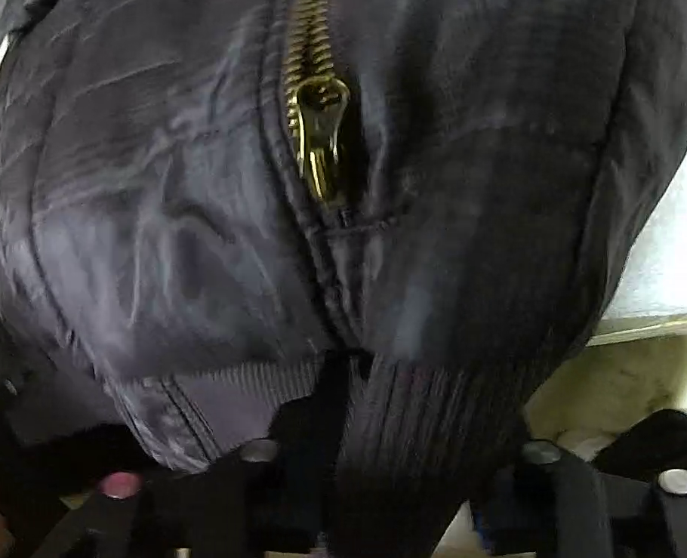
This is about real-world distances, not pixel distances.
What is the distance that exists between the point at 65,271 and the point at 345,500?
157 millimetres

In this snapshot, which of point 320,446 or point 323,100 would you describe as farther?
point 323,100

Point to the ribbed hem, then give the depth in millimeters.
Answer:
[211, 386], 163 millimeters

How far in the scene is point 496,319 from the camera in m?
0.072

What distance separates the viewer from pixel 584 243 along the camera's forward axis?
0.073 metres

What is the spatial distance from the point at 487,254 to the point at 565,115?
0.097ft

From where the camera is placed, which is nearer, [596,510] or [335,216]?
[596,510]

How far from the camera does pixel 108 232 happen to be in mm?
155

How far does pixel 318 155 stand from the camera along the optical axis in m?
0.109

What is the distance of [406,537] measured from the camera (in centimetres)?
7.5

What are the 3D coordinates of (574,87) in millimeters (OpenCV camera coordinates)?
(42, -35, 72)

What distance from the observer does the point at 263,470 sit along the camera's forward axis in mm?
75

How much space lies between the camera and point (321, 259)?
0.118 m

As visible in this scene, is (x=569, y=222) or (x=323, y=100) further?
(x=323, y=100)

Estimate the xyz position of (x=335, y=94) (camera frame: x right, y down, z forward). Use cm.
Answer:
(-0.3, -4.5, 10.8)

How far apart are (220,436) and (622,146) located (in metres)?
0.164

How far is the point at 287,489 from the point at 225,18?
136mm

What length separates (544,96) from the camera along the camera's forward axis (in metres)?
0.072
